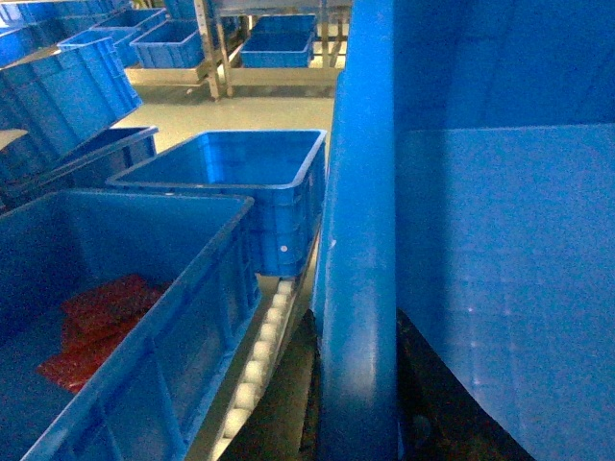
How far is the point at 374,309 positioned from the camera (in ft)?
0.272

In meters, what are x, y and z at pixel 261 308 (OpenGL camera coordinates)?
(-0.089, -0.111, -0.628)

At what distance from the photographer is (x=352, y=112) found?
0.385 ft

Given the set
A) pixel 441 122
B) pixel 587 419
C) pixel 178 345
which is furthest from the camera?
pixel 178 345

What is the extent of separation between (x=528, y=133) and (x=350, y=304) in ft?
0.902

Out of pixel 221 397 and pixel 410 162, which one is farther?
pixel 221 397

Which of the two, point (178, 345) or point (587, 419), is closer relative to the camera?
point (587, 419)

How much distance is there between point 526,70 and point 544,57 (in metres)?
0.012

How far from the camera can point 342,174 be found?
105 millimetres

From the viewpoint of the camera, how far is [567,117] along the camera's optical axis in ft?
0.929

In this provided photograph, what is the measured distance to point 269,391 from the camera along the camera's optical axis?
0.071 metres

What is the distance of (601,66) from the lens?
9.61 inches

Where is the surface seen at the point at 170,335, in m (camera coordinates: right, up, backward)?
(-0.130, -0.085, -0.345)

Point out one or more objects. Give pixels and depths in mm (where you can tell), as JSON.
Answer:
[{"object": "empty blue crate", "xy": [240, 181]}, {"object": "blue box", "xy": [115, 317], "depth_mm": 527}]

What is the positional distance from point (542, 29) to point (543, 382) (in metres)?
0.201

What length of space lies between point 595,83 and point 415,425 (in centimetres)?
27.9

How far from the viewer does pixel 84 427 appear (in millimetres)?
241

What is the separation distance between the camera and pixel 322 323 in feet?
0.285
